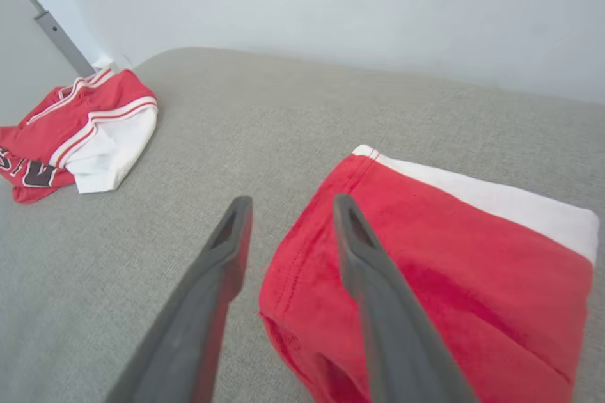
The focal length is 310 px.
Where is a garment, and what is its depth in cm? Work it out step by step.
Position in the image: (77, 141)
Edge pixels: (13, 184), (152, 94)
Span in pixels = sqrt((152 - 13)**2 + (184 - 94)**2) = 166 px
True span ~ 19.8 cm
Depth = focal length * true span / span in pixels = 310 * 19.8 / 166 = 37.0 cm
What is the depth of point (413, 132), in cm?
29.6
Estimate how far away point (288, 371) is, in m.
0.199
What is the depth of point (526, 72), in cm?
42.5
